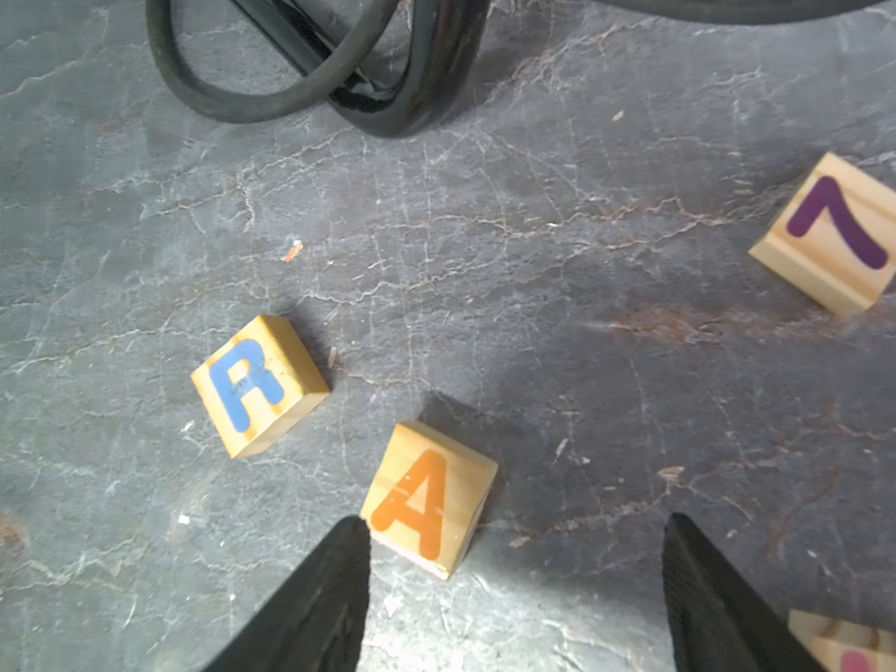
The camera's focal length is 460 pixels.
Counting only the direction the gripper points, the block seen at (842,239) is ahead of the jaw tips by 5.2 cm.
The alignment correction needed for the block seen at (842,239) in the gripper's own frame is 8.5 cm right and 4.6 cm up.
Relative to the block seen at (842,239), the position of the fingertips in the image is lower.
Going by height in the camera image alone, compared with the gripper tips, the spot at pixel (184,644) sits lower.
